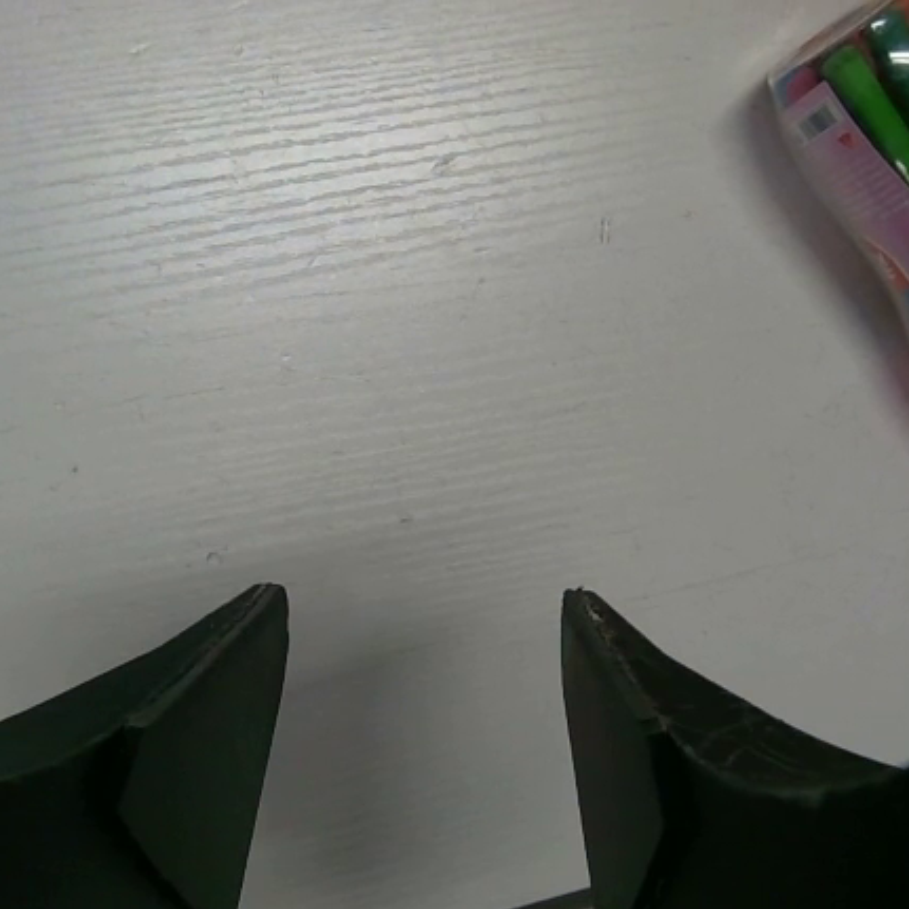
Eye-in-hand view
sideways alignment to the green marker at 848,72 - right: 10.2 centimetres
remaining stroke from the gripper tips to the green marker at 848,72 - 12.9 centimetres
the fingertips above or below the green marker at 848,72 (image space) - below
